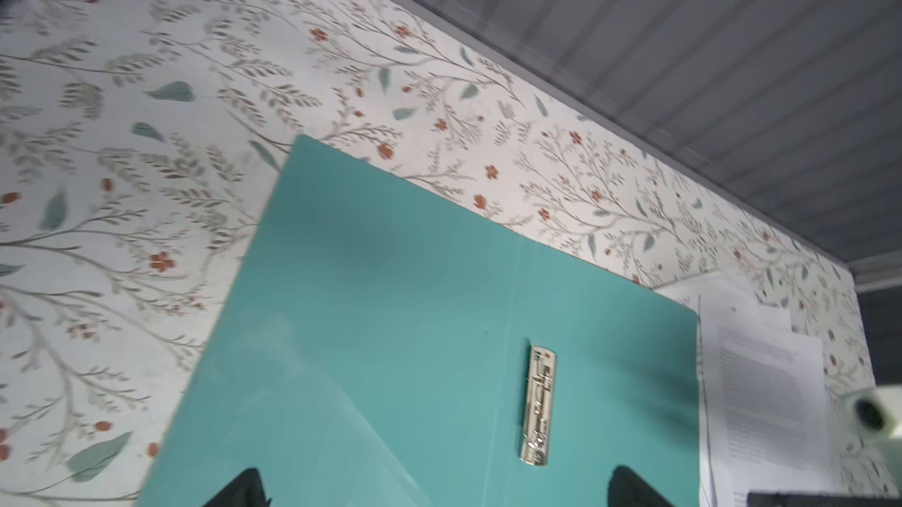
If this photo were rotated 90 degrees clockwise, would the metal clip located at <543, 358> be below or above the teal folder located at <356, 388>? below
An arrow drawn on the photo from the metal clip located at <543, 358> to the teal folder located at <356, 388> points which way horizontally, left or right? left
